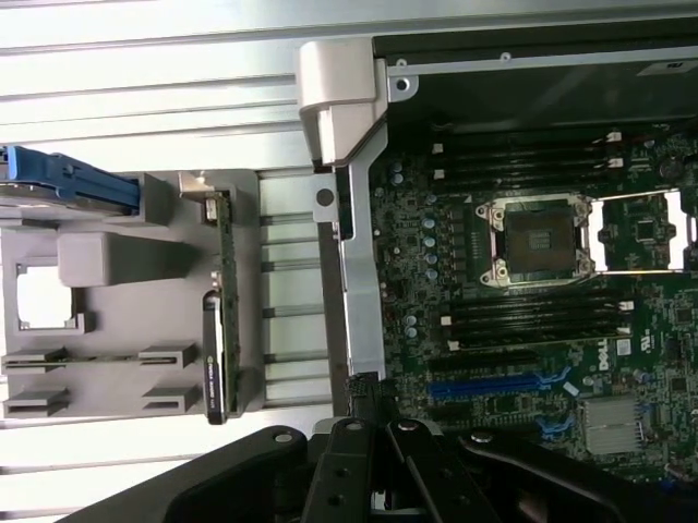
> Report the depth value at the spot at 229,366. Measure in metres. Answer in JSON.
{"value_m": 0.300}
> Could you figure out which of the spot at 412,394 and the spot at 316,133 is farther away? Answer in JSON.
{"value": "spot at 412,394"}
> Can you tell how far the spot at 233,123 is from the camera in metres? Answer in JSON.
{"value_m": 0.365}
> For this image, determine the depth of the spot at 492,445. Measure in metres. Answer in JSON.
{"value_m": 0.100}
